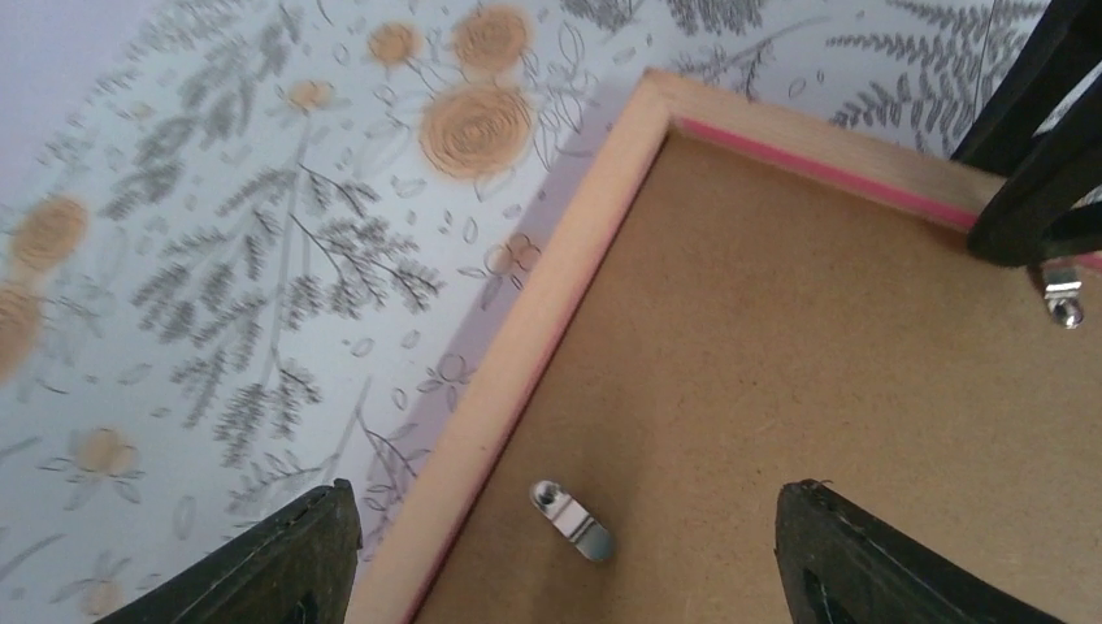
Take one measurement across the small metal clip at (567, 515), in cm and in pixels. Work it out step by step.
Physical span ≈ 2.4 cm
Opposite edges: (536, 483), (608, 556)
Apparent span = √((608 − 536)² + (556 − 483)²) = 103 px
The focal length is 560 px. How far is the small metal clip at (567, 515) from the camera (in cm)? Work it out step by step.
Distance = focal length × physical span / apparent span = 560 × 2.4 / 103 = 13.0 cm
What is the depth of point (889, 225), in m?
0.15
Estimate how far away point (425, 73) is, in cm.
20.7
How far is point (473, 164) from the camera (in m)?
0.19
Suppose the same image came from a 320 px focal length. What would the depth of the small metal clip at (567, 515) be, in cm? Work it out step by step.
Distance = focal length × physical span / apparent span = 320 × 2.4 / 103 = 7.5 cm
